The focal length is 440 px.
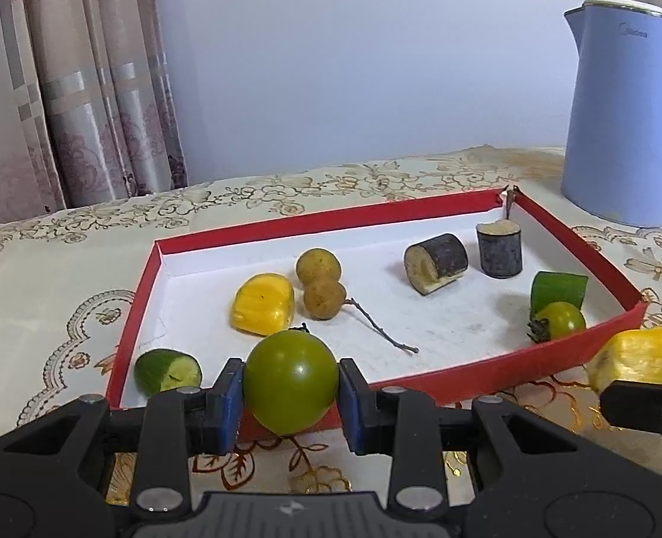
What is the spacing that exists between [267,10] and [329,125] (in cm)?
34.9

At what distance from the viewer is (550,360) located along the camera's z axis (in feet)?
0.71

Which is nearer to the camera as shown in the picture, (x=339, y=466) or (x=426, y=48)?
(x=339, y=466)

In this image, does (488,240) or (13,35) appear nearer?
(488,240)

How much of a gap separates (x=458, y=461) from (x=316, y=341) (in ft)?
0.32

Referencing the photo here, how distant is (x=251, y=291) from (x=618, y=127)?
0.39 m

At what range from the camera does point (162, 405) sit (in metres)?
0.09

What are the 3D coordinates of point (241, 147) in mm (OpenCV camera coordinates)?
(-249, -343, 1193)

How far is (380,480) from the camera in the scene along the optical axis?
18.8 cm

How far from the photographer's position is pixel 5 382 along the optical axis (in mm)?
243

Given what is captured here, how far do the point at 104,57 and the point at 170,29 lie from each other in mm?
330

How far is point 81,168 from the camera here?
2.482ft

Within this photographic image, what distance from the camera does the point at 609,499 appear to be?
0.05m

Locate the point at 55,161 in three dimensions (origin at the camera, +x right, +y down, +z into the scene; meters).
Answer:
(-0.535, -0.211, 0.727)

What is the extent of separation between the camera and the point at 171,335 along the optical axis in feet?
0.93

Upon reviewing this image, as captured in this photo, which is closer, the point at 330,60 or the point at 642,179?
the point at 642,179

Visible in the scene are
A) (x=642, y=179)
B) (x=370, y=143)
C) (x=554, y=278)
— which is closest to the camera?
(x=554, y=278)

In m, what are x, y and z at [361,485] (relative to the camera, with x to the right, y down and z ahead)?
(0.015, 0.099, 0.186)

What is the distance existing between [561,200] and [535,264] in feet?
0.55

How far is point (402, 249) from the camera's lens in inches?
14.24

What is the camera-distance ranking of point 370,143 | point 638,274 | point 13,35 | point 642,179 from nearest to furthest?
point 638,274, point 642,179, point 13,35, point 370,143

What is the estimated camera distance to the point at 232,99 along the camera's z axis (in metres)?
1.13

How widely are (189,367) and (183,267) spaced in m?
0.14
